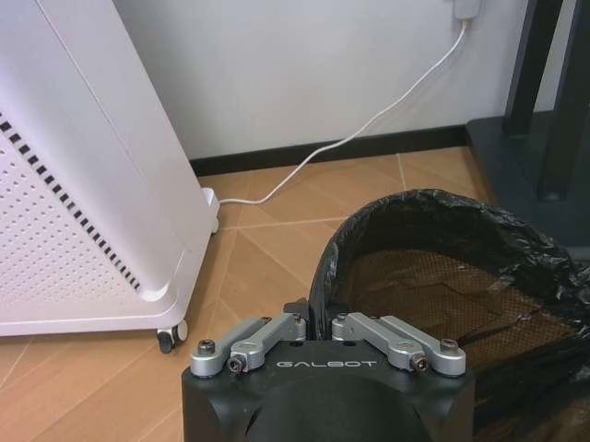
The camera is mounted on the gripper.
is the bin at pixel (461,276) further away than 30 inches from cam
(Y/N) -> N
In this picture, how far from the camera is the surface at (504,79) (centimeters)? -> 81.7 centimeters
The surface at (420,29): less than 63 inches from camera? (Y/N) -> Y
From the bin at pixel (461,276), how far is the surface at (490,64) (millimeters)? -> 695 millimeters
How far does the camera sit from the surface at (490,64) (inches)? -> 31.4 inches
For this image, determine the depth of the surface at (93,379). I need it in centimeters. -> 65.7 centimeters
